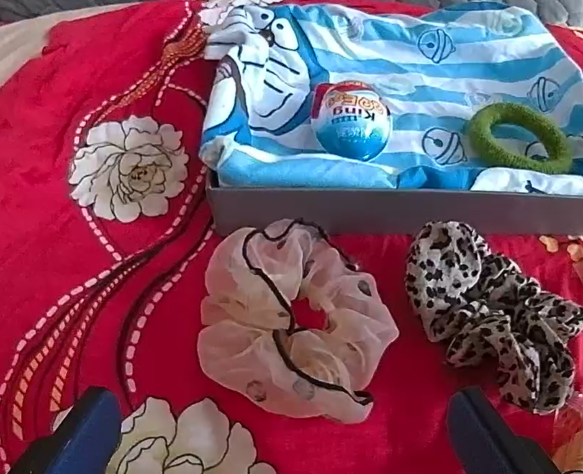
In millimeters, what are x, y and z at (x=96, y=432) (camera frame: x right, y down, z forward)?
(-47, 46, 92)

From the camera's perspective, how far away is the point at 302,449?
17.9 cm

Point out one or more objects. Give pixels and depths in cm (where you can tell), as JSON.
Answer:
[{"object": "blue egg toy", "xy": [351, 121], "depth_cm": 26.0}, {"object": "grey tray", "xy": [425, 211], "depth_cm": 24.2}, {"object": "cream scrunchie", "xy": [296, 330], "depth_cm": 18.5}, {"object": "green ring scrunchie", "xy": [517, 135]}, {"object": "leopard scrunchie", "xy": [494, 312], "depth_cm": 19.6}]

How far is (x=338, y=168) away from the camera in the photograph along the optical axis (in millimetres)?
230

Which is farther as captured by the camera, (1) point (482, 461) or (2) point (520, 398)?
(2) point (520, 398)

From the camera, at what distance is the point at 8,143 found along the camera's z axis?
0.277 meters

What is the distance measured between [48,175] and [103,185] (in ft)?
0.132

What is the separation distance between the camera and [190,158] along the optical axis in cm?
30.4

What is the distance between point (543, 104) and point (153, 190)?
33.7 centimetres

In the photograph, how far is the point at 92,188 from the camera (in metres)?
0.277

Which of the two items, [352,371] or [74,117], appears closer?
[352,371]

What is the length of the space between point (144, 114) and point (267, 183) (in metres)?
0.152

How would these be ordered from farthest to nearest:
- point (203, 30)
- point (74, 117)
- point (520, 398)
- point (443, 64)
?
point (203, 30), point (443, 64), point (74, 117), point (520, 398)

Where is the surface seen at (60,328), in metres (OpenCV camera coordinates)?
(-0.118, 0.045, 0.202)

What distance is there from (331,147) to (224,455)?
18.5cm

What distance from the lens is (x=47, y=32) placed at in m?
0.457

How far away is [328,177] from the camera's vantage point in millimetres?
229

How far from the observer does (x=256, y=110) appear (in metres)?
0.323
